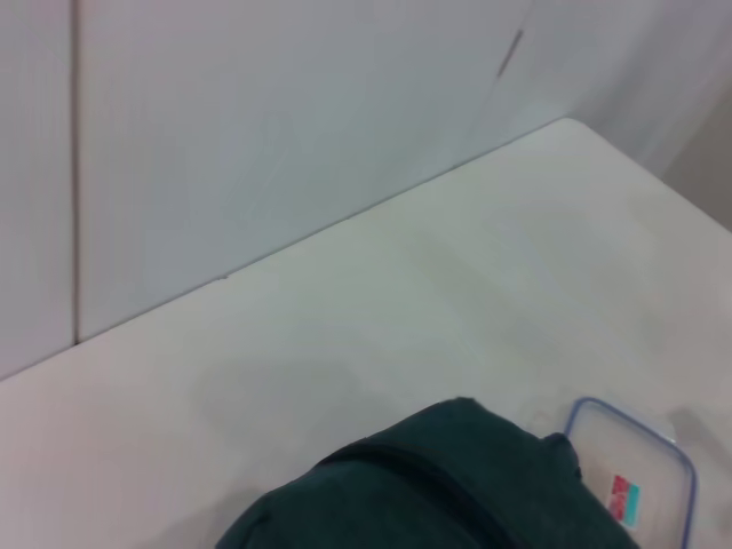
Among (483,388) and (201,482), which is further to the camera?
(483,388)

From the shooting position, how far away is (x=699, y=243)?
73.6 centimetres

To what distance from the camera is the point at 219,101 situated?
37.1cm

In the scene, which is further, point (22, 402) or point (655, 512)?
point (655, 512)

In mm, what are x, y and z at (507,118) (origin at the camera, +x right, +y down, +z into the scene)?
(147, -158, 690)

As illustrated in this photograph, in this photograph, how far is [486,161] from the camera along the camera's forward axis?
2.333ft

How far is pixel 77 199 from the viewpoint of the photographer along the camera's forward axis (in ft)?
1.142

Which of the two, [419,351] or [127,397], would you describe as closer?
[127,397]

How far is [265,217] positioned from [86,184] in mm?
160

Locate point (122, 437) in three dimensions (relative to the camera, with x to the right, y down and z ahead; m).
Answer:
(-0.137, 0.092, 0.407)

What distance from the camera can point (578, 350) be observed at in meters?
0.574

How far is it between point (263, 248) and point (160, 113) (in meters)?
0.184

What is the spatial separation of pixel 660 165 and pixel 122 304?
58.90 inches

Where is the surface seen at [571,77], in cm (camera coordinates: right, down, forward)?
(22.4, -21.2, 74.0)

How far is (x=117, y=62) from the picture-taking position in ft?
1.007

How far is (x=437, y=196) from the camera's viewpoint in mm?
649

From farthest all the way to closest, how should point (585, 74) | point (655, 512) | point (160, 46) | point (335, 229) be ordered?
point (585, 74) → point (335, 229) → point (655, 512) → point (160, 46)

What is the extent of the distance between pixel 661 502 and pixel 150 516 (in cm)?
34.9

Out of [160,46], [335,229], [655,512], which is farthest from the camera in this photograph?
[335,229]

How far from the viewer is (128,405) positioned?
42.1 centimetres

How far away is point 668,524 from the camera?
48.7cm

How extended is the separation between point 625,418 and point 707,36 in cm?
75.6

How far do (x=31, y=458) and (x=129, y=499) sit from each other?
0.058 metres
